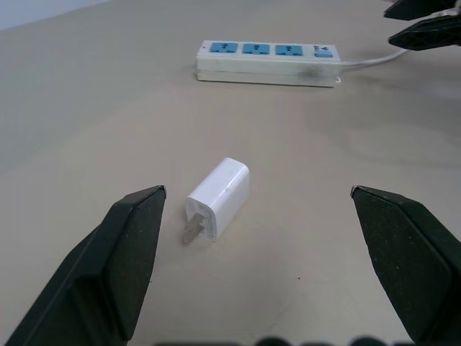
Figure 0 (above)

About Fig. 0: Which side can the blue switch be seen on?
right
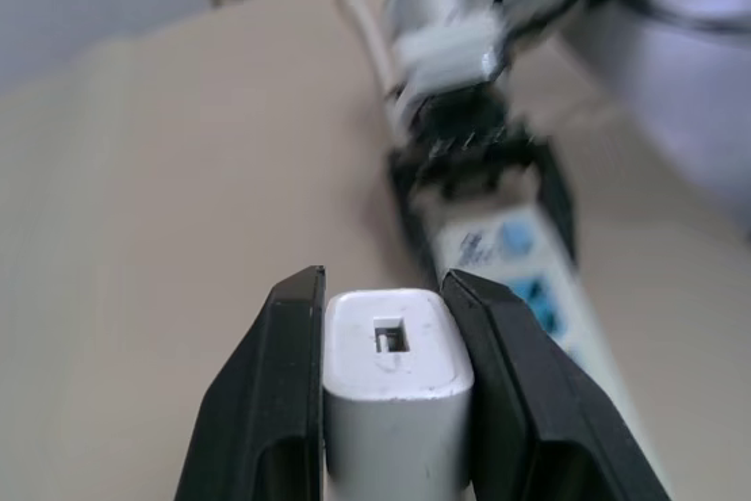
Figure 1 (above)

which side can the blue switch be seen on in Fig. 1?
right
